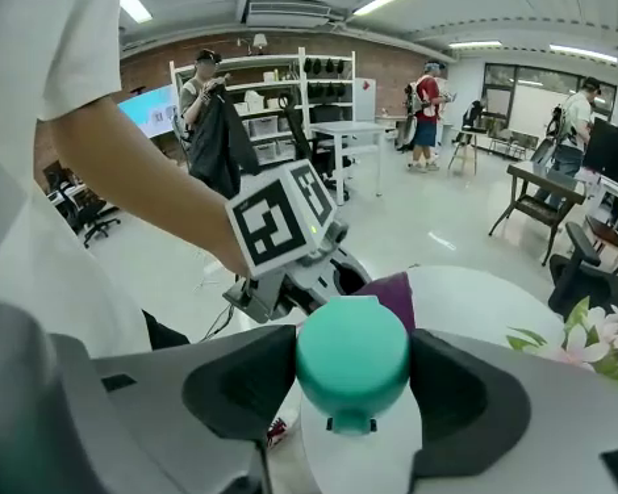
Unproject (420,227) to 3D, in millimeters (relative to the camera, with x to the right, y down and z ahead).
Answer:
(954, -158, 1541)

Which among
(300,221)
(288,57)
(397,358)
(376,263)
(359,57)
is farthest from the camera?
(359,57)

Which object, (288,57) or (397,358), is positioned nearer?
(397,358)

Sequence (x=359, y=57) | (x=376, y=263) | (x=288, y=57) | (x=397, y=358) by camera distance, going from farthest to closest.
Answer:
(x=359, y=57) > (x=288, y=57) > (x=376, y=263) > (x=397, y=358)

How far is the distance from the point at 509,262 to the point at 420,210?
0.957 meters

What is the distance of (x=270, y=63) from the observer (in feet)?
8.775

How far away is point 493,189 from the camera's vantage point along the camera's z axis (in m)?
1.908

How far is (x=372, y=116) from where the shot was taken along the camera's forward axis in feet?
11.537

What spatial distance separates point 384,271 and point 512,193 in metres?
1.244

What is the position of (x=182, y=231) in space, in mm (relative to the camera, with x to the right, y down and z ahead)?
(-134, -14, 200)

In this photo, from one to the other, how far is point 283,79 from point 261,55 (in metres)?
0.566

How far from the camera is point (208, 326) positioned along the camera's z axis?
118.1cm

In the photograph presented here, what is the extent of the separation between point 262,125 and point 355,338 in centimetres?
369.9

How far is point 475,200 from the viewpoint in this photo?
1759 mm

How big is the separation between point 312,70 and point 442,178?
9.119ft

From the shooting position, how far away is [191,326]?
1.189 metres

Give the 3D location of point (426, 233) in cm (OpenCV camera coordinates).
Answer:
(97.9, -10.7, 147.6)

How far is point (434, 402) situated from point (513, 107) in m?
6.459

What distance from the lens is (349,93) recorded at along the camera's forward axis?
3.065 metres

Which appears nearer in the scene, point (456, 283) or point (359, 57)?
point (456, 283)

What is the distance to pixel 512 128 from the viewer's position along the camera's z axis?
2.841 m

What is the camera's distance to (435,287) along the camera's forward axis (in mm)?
360

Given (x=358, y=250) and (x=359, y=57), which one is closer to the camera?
(x=358, y=250)
